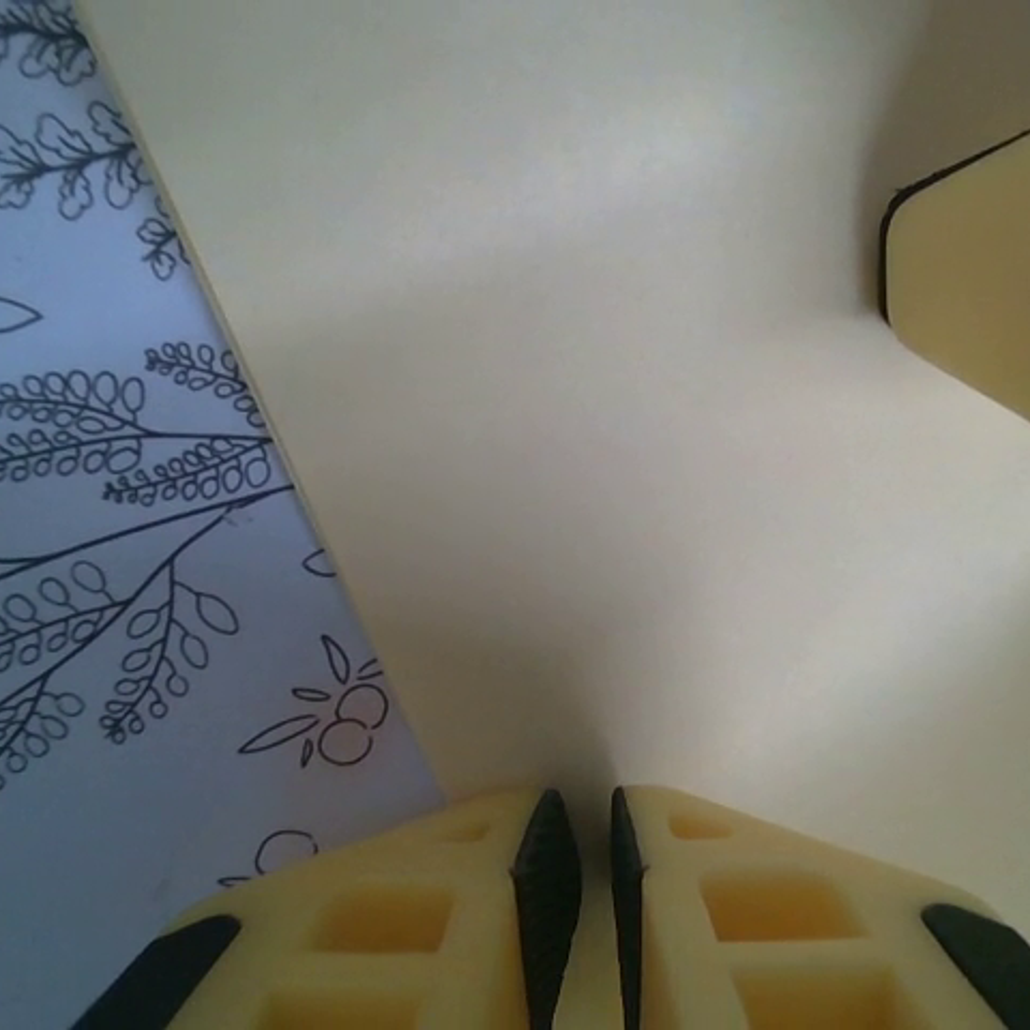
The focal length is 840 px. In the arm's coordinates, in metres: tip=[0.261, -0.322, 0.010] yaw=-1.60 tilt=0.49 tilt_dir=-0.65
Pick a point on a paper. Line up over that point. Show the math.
Paper: pixel (621, 430)
Spot straight below the gripper: (579, 822)
Error right in the image ≈ 0.005 m
Error up in the image ≈ 0.044 m
Image right, in the arm's axes = (cos(yaw), sin(yaw)) = (cos(-1.60), sin(-1.60)) = (-0.029, -1.000)
Image up, in the arm's axes = (-sin(yaw), cos(yaw)) = (1.000, -0.029)
Move = error right * image right + error up * image up = 0.005 * (-0.029, -1.000) + 0.044 * (1.000, -0.029) = (0.044, -0.006) m
Target = tip + move = (0.261, -0.322) + (0.044, -0.006) = (0.305, -0.328) m
Length of the move = sqrt(0.044^2 + (-0.006)^2) = 0.044 m
Lined up before the move (within 0.02 m)? 0.044 >= 0.02, so no
